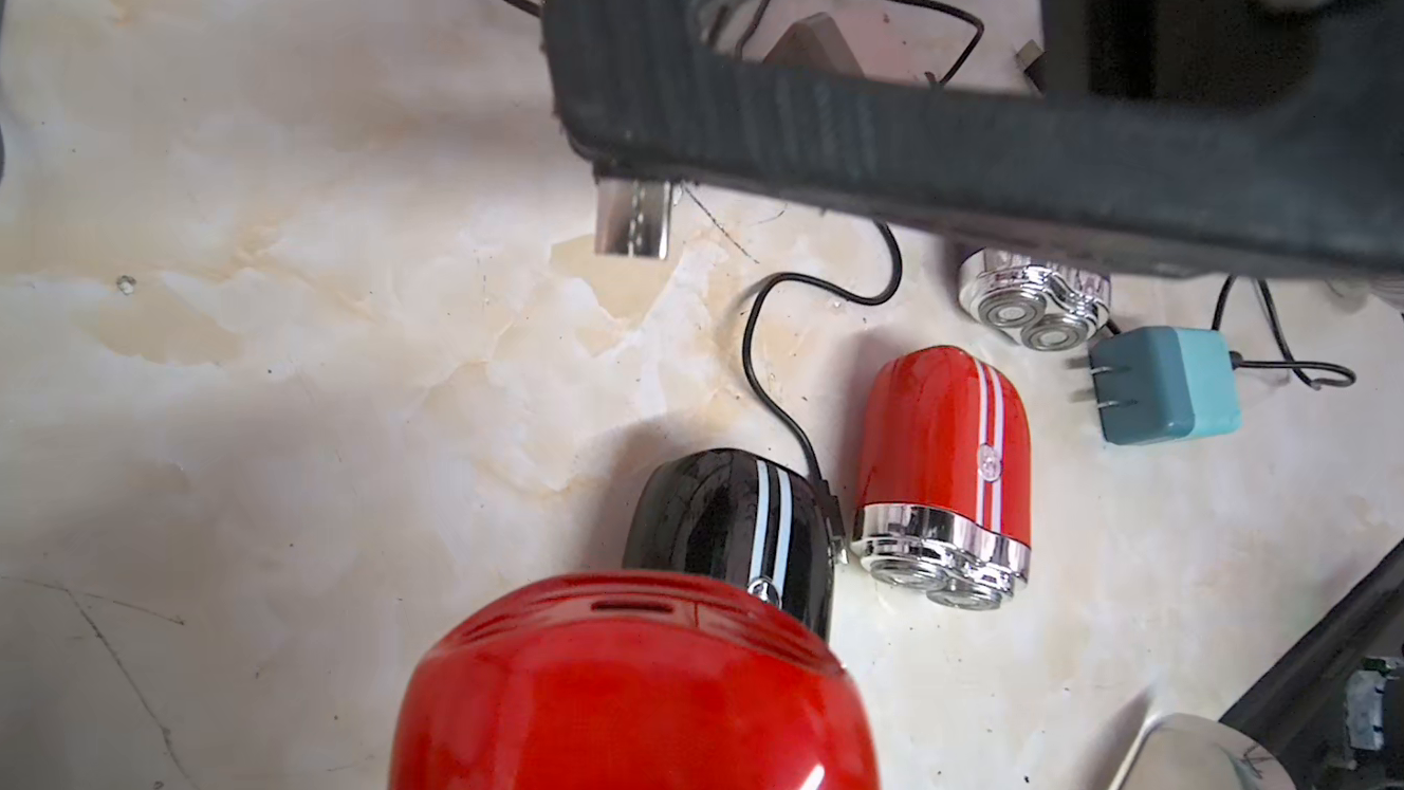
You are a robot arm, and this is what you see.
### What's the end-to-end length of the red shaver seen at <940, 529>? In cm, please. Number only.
7.1

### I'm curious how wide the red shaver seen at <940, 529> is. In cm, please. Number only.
5.0

